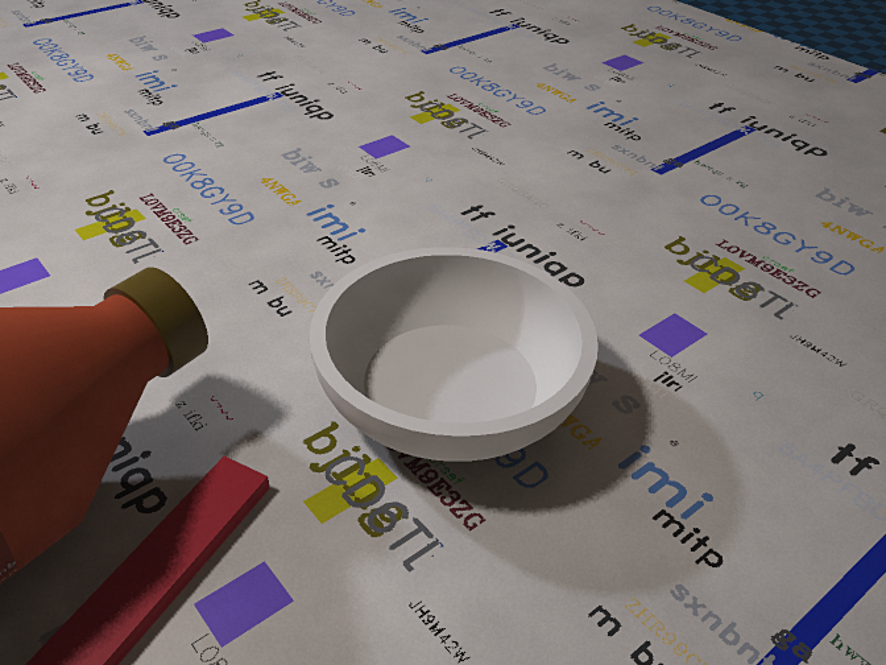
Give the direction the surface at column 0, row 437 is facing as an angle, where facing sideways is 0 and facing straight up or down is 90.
37°

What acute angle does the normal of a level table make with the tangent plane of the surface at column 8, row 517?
7°

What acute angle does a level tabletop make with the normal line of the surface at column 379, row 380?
90°

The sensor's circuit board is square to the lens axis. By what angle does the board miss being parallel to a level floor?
49°

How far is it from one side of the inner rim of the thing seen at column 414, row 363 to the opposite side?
7.8 cm

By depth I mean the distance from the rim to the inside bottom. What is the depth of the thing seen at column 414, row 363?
2.2 cm

